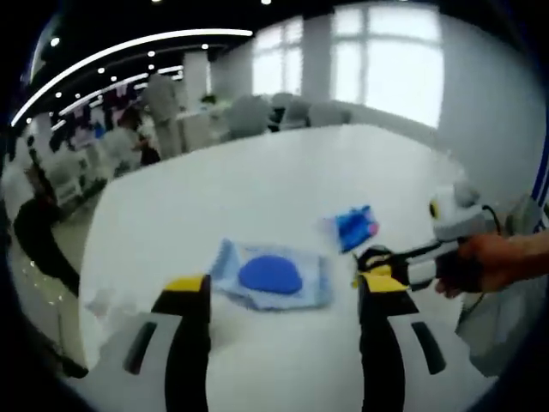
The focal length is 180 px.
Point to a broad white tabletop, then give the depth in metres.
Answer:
(257, 184), 0.573 metres

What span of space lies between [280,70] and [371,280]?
4051 millimetres

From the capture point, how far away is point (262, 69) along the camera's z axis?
133.34 inches

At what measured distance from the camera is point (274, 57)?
9.851 ft

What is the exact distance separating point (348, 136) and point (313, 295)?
1174 mm

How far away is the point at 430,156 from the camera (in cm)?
104.7

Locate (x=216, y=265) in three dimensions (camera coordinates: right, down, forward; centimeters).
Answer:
(-11.3, 11.1, 29.1)

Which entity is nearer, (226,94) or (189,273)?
(189,273)

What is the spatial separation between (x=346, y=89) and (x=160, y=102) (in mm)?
2654

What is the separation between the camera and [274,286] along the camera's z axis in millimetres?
277

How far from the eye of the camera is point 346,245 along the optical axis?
1.156ft

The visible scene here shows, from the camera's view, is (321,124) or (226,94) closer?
(321,124)

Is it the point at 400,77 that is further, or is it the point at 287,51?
the point at 287,51

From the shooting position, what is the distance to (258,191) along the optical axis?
1.768ft

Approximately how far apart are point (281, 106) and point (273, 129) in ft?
1.621

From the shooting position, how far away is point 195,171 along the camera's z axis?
0.660 m

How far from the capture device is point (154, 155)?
2.009 meters

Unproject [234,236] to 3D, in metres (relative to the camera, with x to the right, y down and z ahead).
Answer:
(-0.102, 0.075, 0.387)
